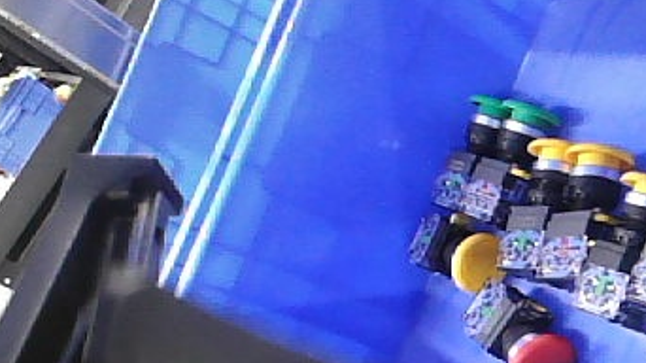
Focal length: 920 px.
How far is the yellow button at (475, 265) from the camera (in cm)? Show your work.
Real size ≈ 3.2 cm
Endpoints: (473, 235), (477, 292)
Size in pixels = √((477 - 473)² + (292 - 235)²) = 57 px
Depth = focal length × real size / size in pixels = 920 × 3.2 / 57 = 51.6 cm
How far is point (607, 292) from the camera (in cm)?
42.6
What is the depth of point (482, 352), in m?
0.528
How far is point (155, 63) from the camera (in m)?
0.884
